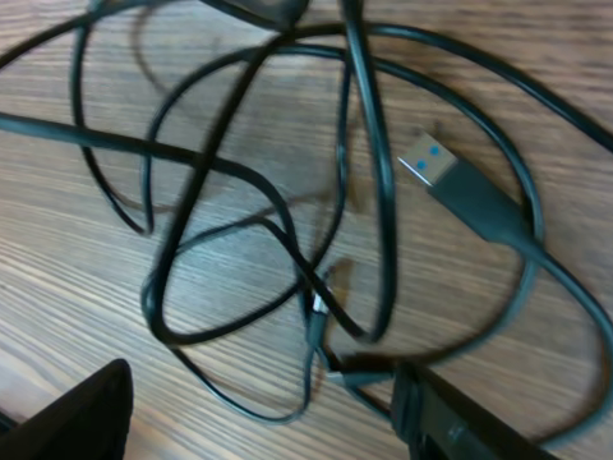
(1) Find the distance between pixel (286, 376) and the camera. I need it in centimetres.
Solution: 20.5 cm
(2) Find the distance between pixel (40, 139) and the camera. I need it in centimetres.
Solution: 21.7 cm
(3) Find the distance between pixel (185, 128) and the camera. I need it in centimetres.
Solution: 17.5 cm
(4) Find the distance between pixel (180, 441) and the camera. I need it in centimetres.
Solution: 27.2 cm
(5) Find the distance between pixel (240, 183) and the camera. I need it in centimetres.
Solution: 17.3 cm
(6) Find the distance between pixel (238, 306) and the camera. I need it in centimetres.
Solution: 20.1 cm
